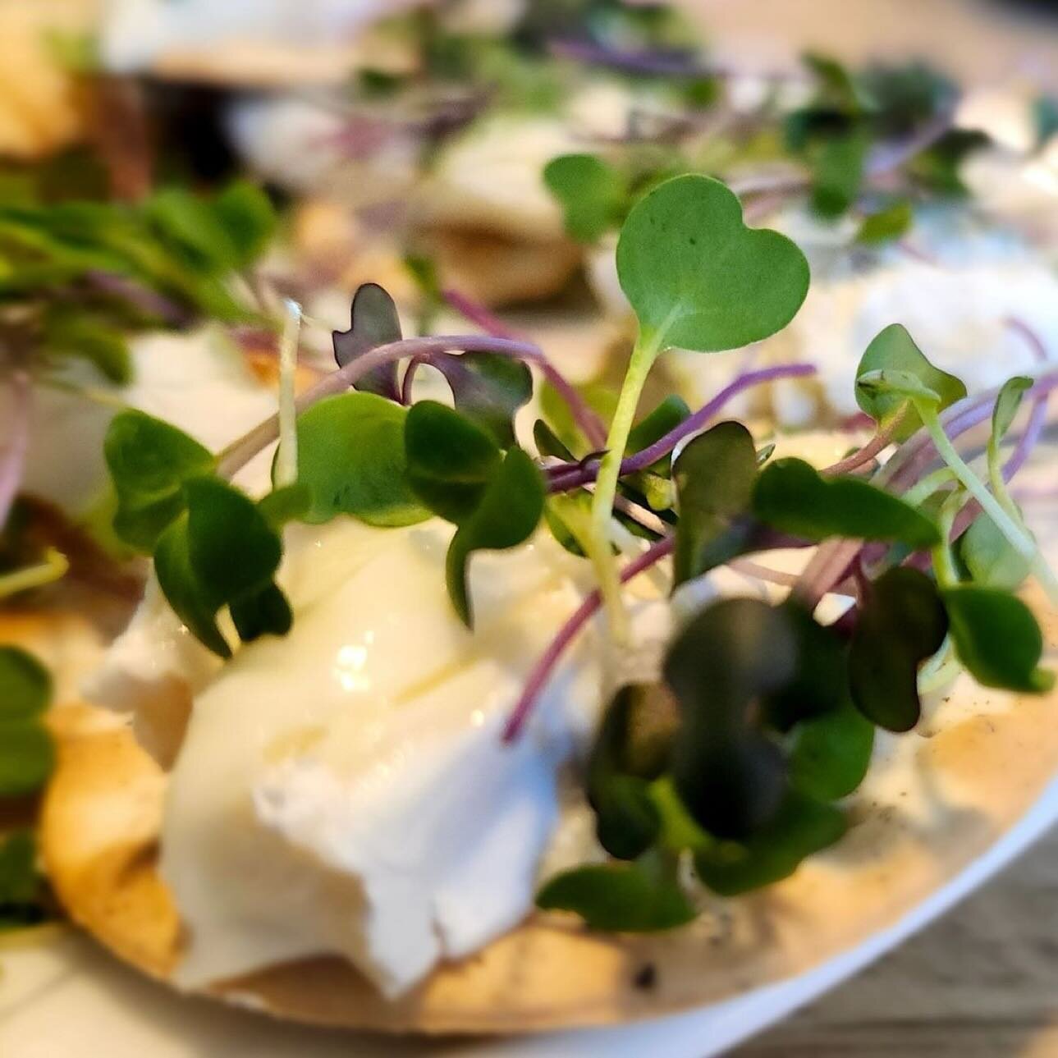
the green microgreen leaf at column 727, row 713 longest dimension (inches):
0.6
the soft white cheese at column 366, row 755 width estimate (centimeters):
3.4
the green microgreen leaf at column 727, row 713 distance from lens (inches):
4.3
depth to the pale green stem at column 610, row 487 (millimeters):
121
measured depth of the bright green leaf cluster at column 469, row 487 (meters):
0.120
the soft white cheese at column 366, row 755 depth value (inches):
4.5
